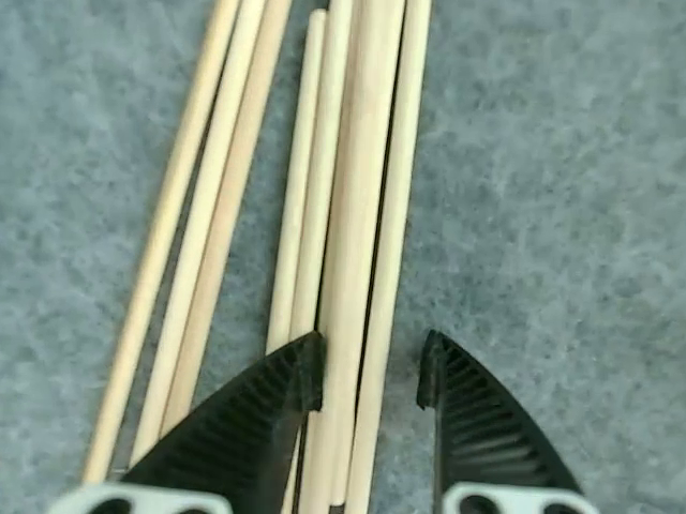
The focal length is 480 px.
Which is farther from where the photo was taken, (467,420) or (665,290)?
(665,290)

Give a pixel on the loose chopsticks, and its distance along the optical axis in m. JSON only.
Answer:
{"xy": [323, 214], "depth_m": 0.121}

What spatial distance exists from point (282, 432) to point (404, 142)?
7.2 cm

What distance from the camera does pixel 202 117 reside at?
11.8cm

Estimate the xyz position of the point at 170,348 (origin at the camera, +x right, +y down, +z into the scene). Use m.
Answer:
(-0.046, 0.023, 0.121)

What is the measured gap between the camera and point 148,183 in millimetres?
122

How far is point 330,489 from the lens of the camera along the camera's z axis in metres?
0.122

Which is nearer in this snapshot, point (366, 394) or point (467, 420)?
point (467, 420)

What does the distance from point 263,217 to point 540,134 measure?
0.073 metres

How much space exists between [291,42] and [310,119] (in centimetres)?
2.0

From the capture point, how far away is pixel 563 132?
12.1 cm

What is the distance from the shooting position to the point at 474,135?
121mm

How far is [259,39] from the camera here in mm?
117

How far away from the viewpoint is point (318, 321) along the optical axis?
125 mm

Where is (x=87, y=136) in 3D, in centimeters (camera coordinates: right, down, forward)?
(-6.7, -3.0, 12.1)

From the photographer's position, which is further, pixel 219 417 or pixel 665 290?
pixel 665 290

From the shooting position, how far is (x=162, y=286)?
0.404 ft

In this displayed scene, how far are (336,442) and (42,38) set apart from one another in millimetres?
124
